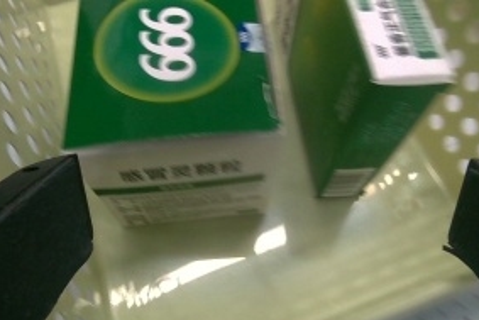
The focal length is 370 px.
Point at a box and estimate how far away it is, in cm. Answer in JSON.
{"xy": [171, 122], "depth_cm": 12.7}
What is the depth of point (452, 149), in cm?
19.4
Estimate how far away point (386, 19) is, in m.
0.129
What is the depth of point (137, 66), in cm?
13.5
